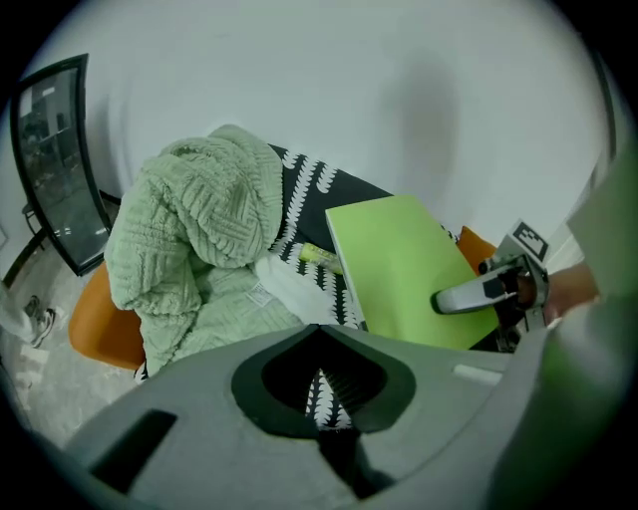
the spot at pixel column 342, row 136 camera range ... 41cm
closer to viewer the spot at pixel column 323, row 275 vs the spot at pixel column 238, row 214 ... the spot at pixel column 238, row 214
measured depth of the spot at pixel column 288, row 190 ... 47cm
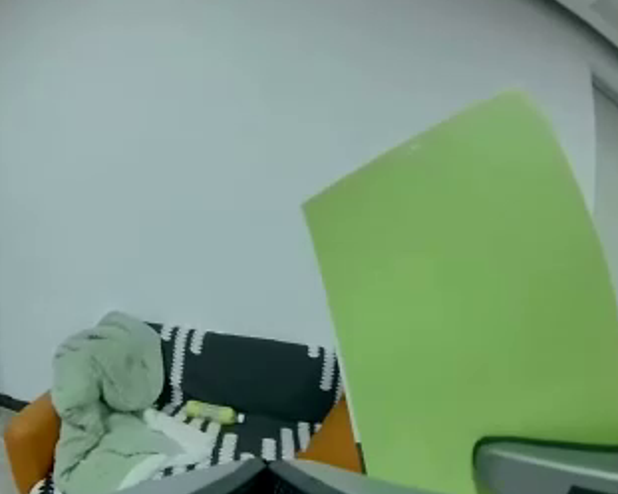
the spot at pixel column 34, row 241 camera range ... 103cm
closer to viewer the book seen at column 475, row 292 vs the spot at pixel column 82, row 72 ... the book seen at column 475, row 292
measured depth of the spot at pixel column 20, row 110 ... 104cm
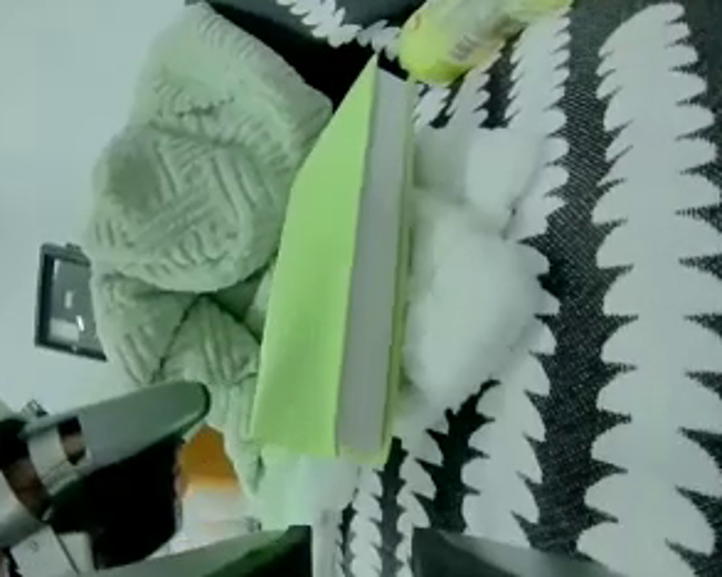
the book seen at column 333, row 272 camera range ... 19cm
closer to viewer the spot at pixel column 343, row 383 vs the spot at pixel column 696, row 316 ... the spot at pixel column 696, row 316
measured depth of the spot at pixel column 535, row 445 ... 13cm
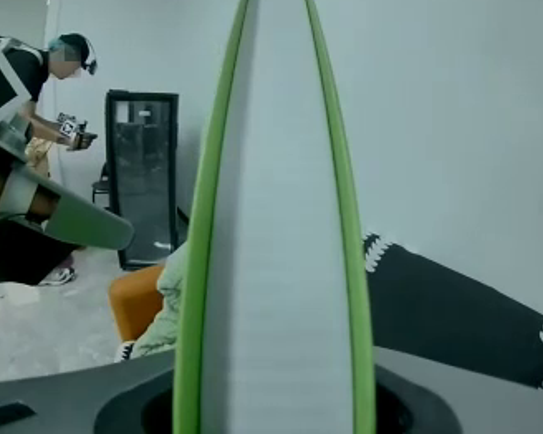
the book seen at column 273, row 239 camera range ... 8cm
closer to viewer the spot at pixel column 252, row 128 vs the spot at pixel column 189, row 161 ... the spot at pixel column 252, row 128
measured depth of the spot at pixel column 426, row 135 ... 53cm
